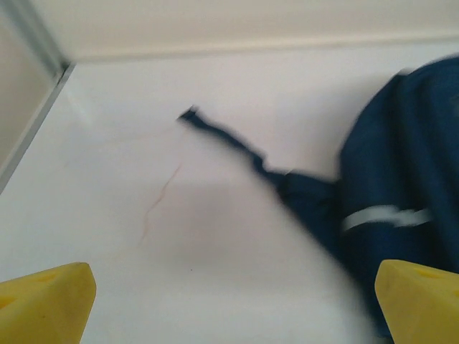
How much do the fingers need to go left or right to get in line with the bag seen at (404, 180)? (Unit: centimetres)
Right by 12.8 cm
In this image, how far are the gripper's fingertips from the strap seen at (229, 143)? (Unit: centimetres)
24.2 cm
What is the lateral distance, with direction, from the gripper tips to the thin reddish crack seen at (161, 196)? (Unit: centimetres)
Left by 7.4 cm
In the approach direction, what's the distance between the fingertips and the thin reddish crack seen at (161, 196)? (Unit: centimetres)
18.3 cm
would 7.3 cm of forward travel leave the gripper short of the bag seen at (404, 180)
Yes
